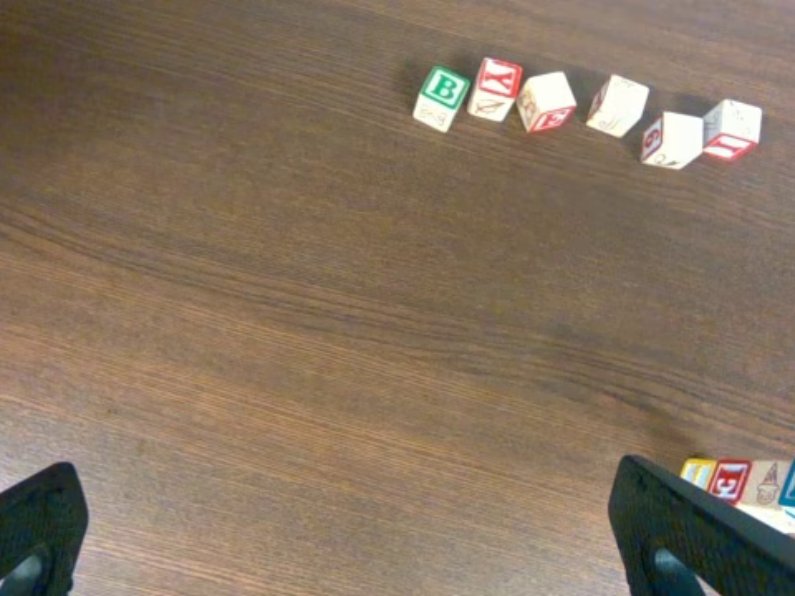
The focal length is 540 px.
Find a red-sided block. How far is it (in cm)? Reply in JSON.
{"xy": [732, 469], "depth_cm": 32.8}
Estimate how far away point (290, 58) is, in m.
0.436
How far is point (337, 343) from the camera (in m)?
0.380
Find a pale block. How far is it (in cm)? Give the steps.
Pixel: (618, 106)
Opposite edges: (595, 98), (640, 115)
Span in the image = √((640 − 595)² + (115 − 98)²) = 48 px
Physical span ≈ 3.5 cm
Depth = focal length × physical span ÷ span in the image = 540 × 3.5 ÷ 48 = 39.4 cm
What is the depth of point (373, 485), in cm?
35.8
